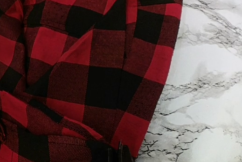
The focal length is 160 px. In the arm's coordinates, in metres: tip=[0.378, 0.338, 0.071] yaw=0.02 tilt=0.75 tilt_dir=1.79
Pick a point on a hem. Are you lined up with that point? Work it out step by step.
Hem: pixel (126, 136)
Where the gripper would land if lowered straight down: (120, 142)
Error right in the image ≈ 0.007 m
Error up in the image ≈ 0.007 m
Image right, in the arm's axes = (cos(yaw), sin(yaw)) = (cos(0.02), sin(0.02)) = (1.000, 0.020)
Image up, in the arm's axes = (-sin(yaw), cos(yaw)) = (-0.020, 1.000)
Move = error right × image right + error up × image up = 0.007 × (1.000, 0.020) + 0.007 × (-0.020, 1.000) = (0.007, 0.007) m
Goal = tip + move = (0.378, 0.338) + (0.007, 0.007) = (0.385, 0.345) m
Distance to move = √(0.007² + 0.007²) = 0.010 m
Lined up (within 0.02 m)? 0.010 < 0.02, so yes
